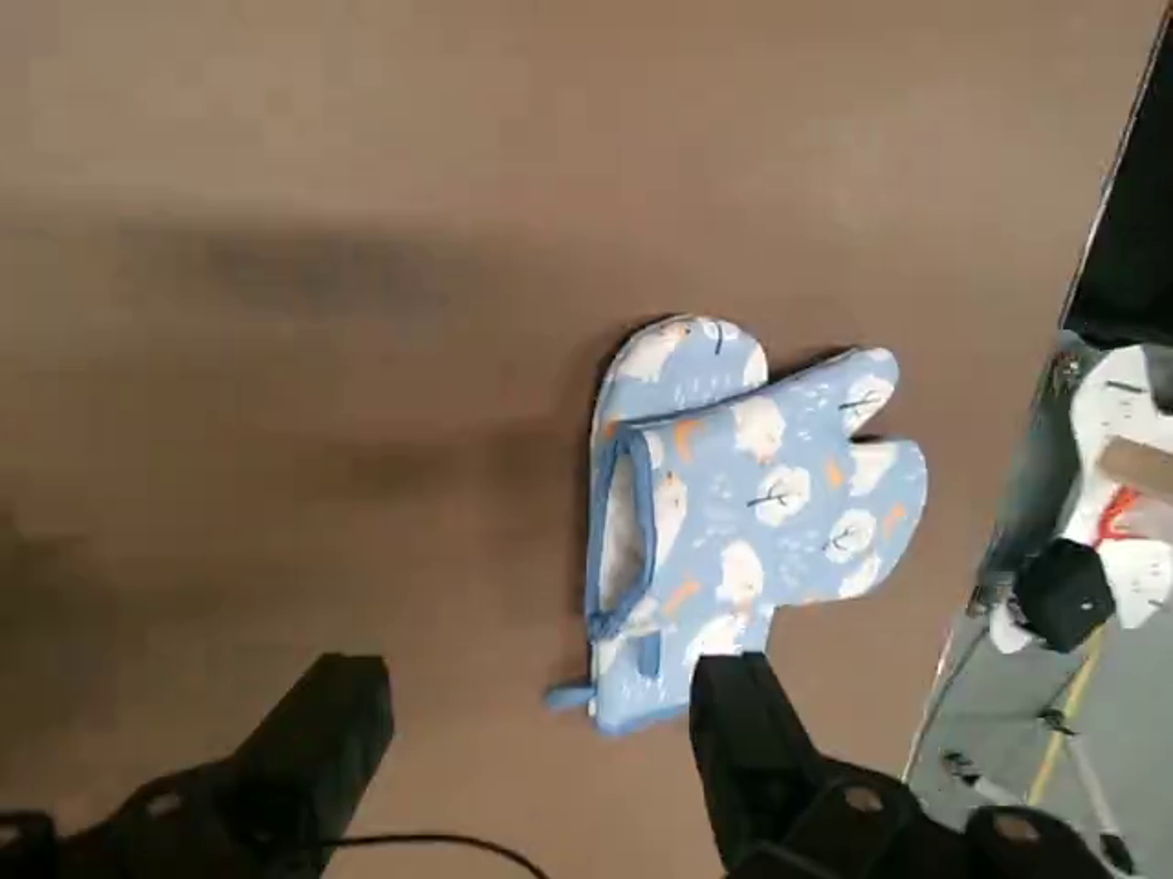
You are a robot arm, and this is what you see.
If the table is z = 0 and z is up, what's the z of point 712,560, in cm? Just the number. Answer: 4.7
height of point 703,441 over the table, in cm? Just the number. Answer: 3.9
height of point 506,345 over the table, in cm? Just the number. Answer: 0.0
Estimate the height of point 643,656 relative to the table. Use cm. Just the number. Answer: 2.3
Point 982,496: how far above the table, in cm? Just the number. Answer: 0.0
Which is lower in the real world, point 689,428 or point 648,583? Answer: point 689,428
